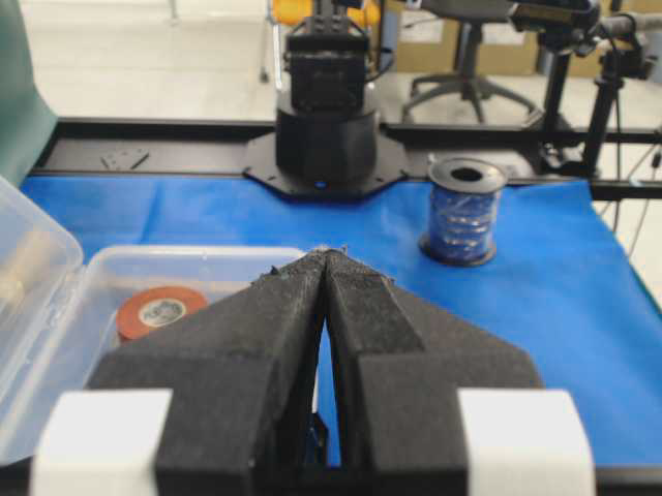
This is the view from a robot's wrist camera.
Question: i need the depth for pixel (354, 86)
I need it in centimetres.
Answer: Roughly 70.3 centimetres from the viewpoint.

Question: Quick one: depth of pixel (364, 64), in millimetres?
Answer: Roughly 689 millimetres.

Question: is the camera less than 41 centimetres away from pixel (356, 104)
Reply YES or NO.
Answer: NO

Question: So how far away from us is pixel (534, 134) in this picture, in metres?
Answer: Estimated at 0.901 metres.

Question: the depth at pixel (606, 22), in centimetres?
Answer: Maybe 72.1 centimetres.

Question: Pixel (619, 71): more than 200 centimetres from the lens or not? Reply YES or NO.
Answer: NO

